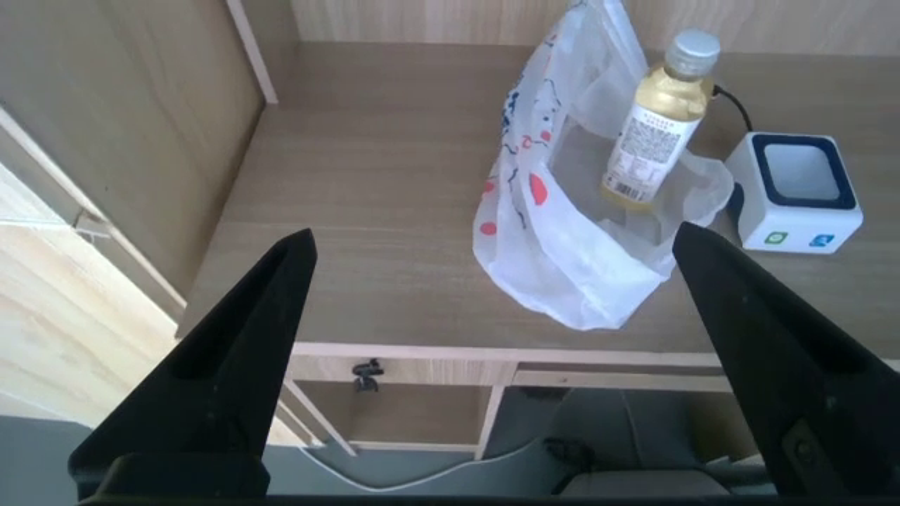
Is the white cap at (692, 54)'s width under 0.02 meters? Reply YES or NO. NO
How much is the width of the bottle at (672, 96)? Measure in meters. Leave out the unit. 0.059
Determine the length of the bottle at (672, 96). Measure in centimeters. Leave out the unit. 17.8
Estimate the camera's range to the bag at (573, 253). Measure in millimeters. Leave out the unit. 381
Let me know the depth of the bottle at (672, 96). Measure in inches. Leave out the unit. 15.6
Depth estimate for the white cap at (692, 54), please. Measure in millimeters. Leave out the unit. 369
